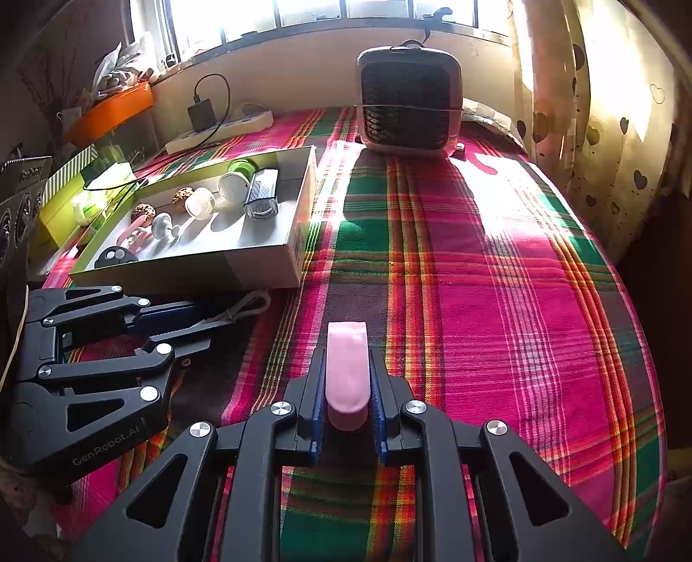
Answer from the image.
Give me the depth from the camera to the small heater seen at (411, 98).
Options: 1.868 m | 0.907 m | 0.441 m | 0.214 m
0.214 m
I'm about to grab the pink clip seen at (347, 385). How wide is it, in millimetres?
17 mm.
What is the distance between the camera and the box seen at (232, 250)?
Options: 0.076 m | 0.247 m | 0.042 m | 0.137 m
0.137 m
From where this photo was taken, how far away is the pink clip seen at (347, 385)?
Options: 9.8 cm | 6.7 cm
9.8 cm
